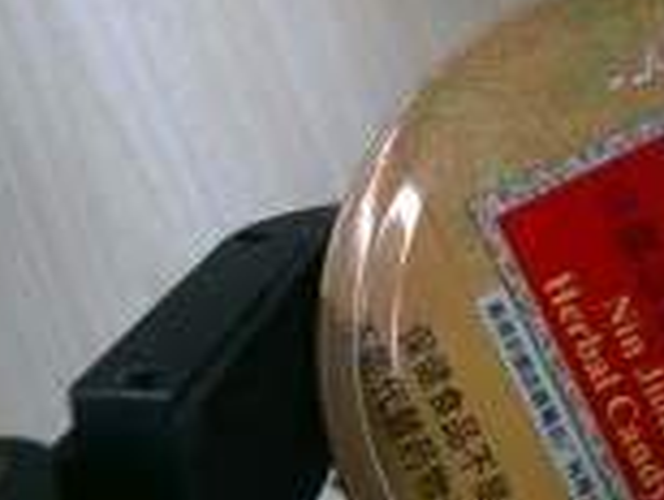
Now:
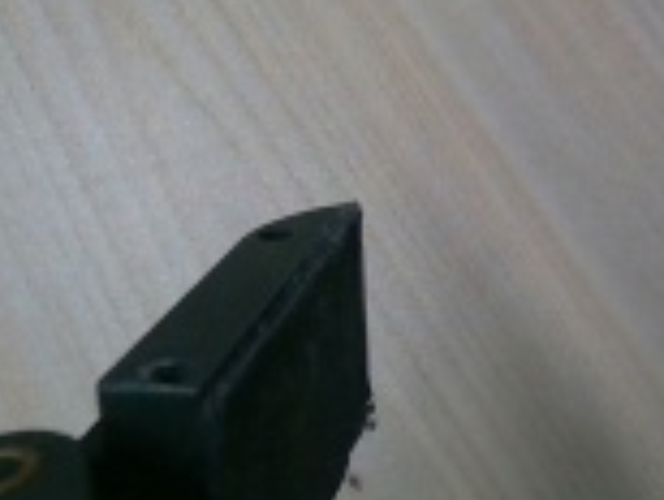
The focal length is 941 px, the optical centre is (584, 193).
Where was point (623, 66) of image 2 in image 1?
hidden
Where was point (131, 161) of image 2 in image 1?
[70, 186]
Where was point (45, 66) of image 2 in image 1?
[9, 94]
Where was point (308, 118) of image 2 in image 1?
[212, 177]
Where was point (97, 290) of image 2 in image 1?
[32, 284]
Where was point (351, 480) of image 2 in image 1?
hidden
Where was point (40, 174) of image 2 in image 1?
out of view
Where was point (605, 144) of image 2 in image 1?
hidden
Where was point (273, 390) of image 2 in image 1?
on the gripper
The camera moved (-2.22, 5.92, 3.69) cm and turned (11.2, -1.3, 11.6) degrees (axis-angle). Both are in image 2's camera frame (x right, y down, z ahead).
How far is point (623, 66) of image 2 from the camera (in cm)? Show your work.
Same point in image 1: hidden, so can't triangulate
Depth ≈ 15.0 cm
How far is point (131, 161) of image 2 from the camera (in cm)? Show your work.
Same point in image 1: (70, 186)
Lens distortion: small
Corrected for the turn = (70, 186) rotated by (-11.2, 1.3, -11.6) degrees = (111, 474)
Disparity in y = 474 − 161 = 313 px
Pixels from centre = 474 − 193 = 281 px
Depth = (focal length × move down − pixels from centre × move ahead) ÷ disparity = (941 × 5.92 − 281 × 3.69) ÷ 313 = (5570.72 − 1036.89) ÷ 313 = 4533.83 ÷ 313 = 14.5 cm
